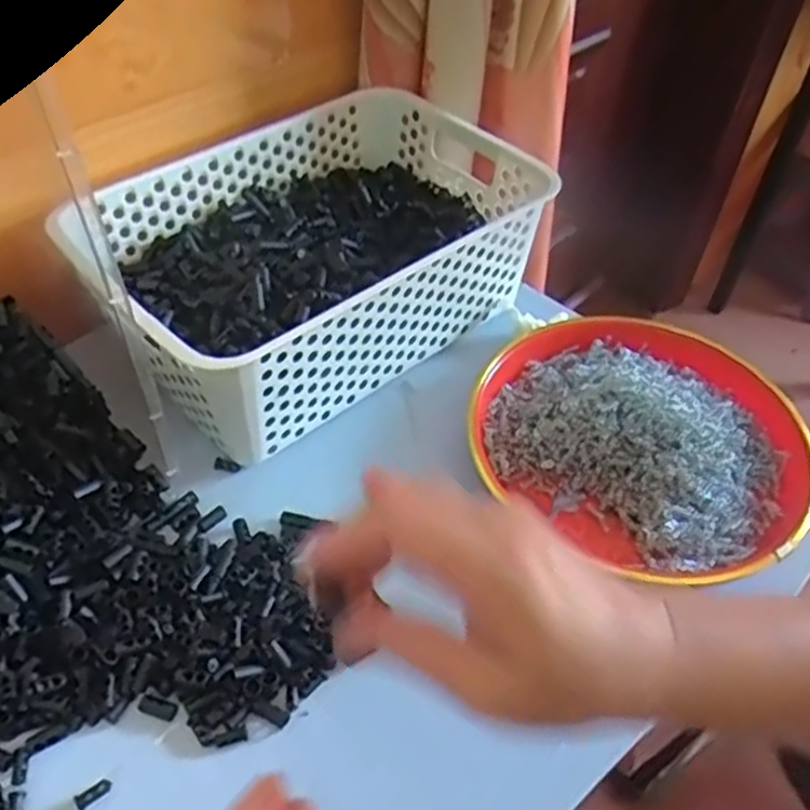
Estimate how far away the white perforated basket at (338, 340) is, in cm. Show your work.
Endpoints: (141, 340), (558, 182)
Physical size ≈ 32.8 cm
Size in the image = sqrt((558 - 141)^2 + (340 - 182)^2) = 446 px
Focal length ≈ 760 px
Depth = focal length * physical size / size in the image = 760 * 32.8 / 446 = 55.9 cm
